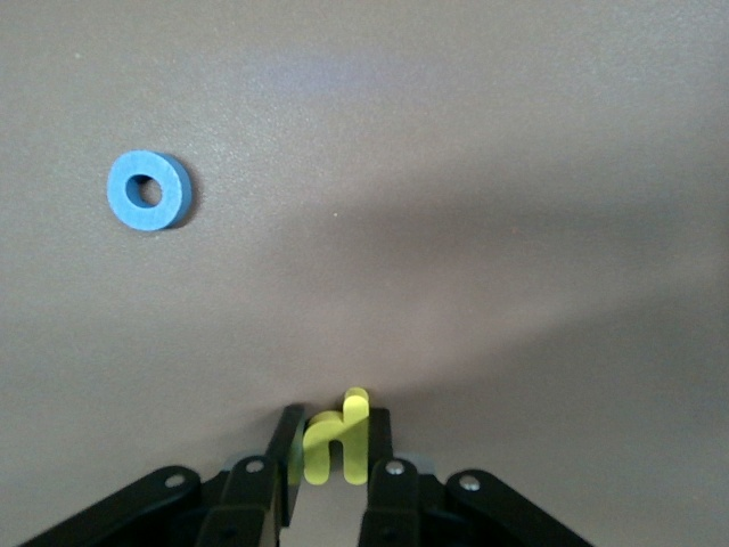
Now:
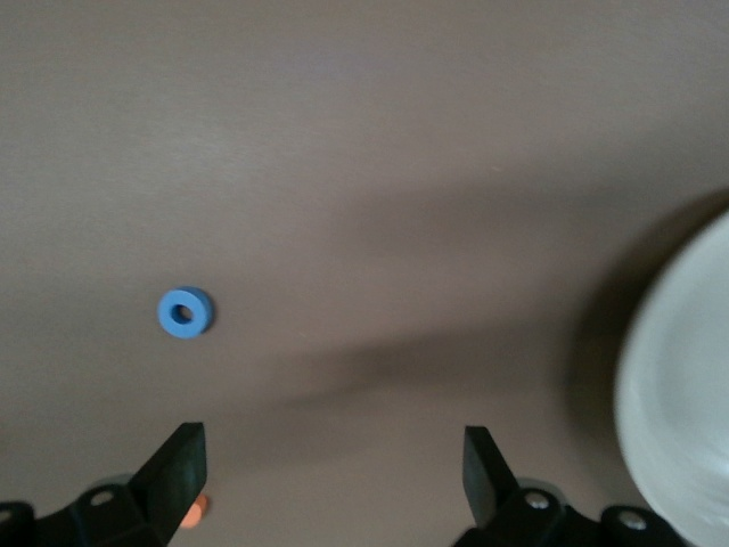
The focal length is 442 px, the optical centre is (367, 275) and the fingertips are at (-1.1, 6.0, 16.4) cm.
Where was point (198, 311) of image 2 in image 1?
[172, 191]
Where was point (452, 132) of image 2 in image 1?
out of view
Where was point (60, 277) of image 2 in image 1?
out of view
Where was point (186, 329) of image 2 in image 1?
[146, 217]
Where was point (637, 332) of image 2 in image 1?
out of view
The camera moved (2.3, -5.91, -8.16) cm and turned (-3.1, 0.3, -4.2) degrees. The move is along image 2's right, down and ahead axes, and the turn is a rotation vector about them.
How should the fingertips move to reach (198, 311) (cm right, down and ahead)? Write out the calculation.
Same point in image 1: (172, 191)
Lens distortion: small
Corrected for the turn = (172, 191) rotated by (3.1, -0.3, 4.2) degrees = (174, 151)
Disparity in y = 151 - 311 = -160 px
Pixels from centre = 151 - 275 = -124 px
Depth = (focal length * move down - pixels from centre * move ahead) / disparity = (442 * (-5.91) - (-124) * (-8.16)) / (-160) = (-2612.22 - 1011.84) / (-160) = -3624.06 / (-160) = 22.7 cm
Right of the camera = (x - centre x) * depth / focal length = (198 - 367) * 22.7 / 442 = -8.7 cm
Down from the camera = (y - centre y) * depth / focal length = (311 - 275) * 22.7 / 442 = 1.8 cm
Offset = (right, down, depth) - fingertips = (-8.7, 1.8, 22.7) - (-1.1, 6.0, 16.4) = (-7.6, -4.2, 6.3) cm
Is that point where the fingertips would close? no
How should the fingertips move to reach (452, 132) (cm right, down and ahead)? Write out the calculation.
Same point in image 1: out of view, so can't triangulate
Depth ~ 19.9 cm
Right of the camera = (x - centre x) * depth / focal length = (452 - 367) * 19.9 / 442 = 3.8 cm
Down from the camera = (y - centre y) * depth / focal length = (132 - 275) * 19.9 / 442 = -6.4 cm
Offset = (right, down, depth) - fingertips = (3.8, -6.4, 19.9) - (-1.1, 6.0, 16.4) = (4.9, -12.4, 3.5) cm
Is that point where the fingertips would close? no
